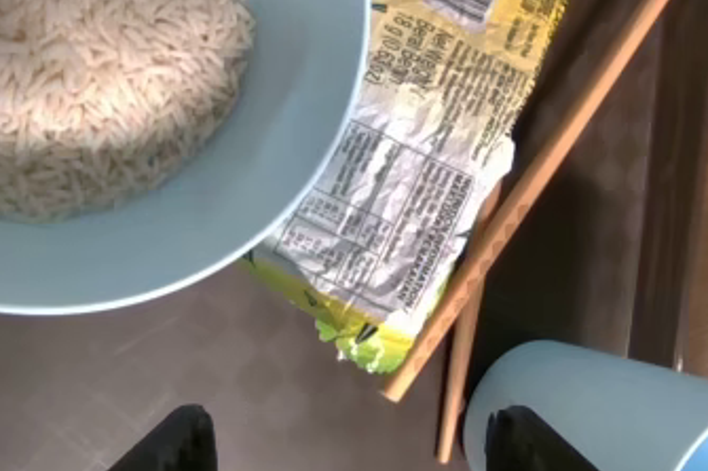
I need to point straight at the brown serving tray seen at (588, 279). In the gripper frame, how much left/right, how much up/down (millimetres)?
Shift 88 millimetres right and 69 millimetres down.

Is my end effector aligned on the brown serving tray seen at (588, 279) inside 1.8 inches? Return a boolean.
False

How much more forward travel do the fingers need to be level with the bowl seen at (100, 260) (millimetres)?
Estimated 53 millimetres.

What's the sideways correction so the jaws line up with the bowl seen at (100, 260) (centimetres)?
Best guess: 5.3 centimetres left.

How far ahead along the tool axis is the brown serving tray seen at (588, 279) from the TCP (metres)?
Around 0.148 metres forward.

